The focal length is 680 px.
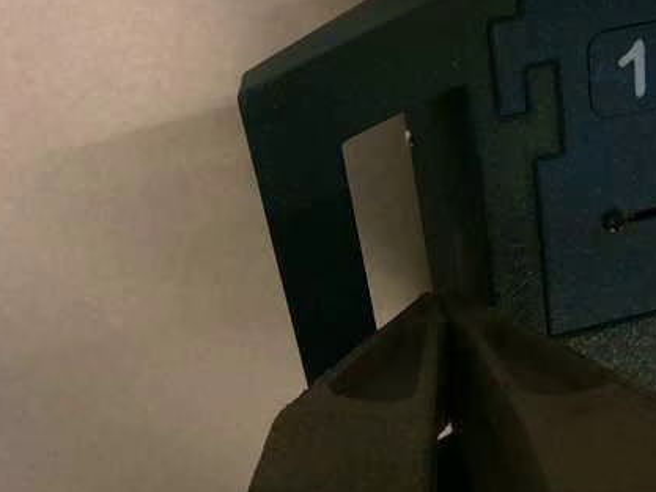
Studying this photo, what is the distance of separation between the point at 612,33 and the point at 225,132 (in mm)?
115

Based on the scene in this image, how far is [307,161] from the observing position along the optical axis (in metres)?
0.113

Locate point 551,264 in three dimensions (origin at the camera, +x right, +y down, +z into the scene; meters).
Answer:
(0.041, 0.004, 0.123)

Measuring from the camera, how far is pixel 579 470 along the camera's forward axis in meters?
0.071

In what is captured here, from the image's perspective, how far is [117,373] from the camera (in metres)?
0.221

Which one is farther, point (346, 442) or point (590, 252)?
point (590, 252)

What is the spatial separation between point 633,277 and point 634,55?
4.3cm

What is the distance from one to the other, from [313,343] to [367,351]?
23 mm

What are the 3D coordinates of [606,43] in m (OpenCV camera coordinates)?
(0.046, -0.034, 0.107)

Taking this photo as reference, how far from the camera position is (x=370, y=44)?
0.348 ft

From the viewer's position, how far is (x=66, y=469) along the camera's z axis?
0.234m

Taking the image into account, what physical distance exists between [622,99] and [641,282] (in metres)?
0.037

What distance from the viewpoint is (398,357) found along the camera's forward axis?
103 mm

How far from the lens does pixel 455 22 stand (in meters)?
0.105

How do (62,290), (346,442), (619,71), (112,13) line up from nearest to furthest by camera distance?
(346,442), (619,71), (112,13), (62,290)

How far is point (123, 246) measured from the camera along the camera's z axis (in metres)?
0.205

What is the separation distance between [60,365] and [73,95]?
8.4 centimetres

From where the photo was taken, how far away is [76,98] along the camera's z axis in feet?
0.615

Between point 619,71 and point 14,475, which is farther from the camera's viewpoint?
point 14,475

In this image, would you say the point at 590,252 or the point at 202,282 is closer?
the point at 590,252

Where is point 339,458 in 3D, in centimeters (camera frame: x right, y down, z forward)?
(0.1, 2.3, 7.5)

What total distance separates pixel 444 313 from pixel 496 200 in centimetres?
2.3

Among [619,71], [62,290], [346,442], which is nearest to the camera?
[346,442]
